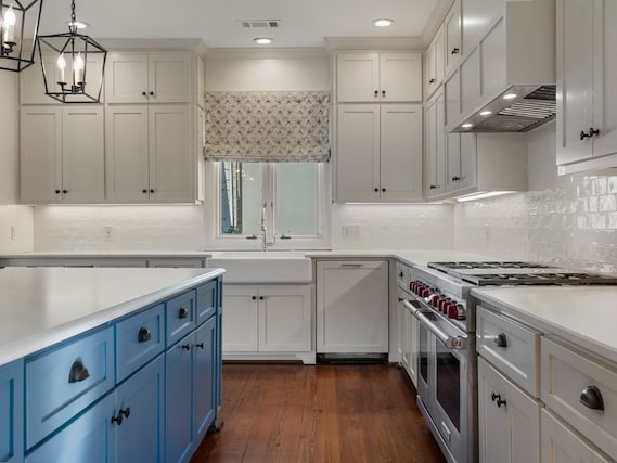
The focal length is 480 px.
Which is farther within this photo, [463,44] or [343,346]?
[343,346]

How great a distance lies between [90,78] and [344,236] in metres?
2.60

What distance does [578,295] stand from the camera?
1.61 metres

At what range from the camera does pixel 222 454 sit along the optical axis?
2376 millimetres

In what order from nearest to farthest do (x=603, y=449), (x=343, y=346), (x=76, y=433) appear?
(x=603, y=449) → (x=76, y=433) → (x=343, y=346)

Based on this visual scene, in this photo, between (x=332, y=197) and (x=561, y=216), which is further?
(x=332, y=197)

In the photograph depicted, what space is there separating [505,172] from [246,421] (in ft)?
6.87

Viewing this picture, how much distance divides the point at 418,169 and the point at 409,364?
168cm

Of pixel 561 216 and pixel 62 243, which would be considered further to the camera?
pixel 62 243

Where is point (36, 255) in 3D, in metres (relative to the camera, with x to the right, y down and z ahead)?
(-2.22, 0.19, 3.96)

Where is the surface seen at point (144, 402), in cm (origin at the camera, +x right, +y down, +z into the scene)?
(-55, 58, 163)

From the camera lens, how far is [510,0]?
6.52 ft

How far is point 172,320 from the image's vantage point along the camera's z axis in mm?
1914

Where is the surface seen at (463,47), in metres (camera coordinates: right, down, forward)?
(0.91, -1.08, 2.80)

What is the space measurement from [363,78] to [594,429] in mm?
3538

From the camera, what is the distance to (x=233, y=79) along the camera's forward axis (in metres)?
4.43

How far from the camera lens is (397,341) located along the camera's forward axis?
12.4ft

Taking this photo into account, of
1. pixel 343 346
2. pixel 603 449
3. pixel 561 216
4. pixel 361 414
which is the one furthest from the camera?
pixel 343 346

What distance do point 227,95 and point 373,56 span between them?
1.36 meters

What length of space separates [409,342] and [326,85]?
7.99ft

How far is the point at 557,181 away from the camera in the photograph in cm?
243

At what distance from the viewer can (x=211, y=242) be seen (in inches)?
176

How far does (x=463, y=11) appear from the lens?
2826mm
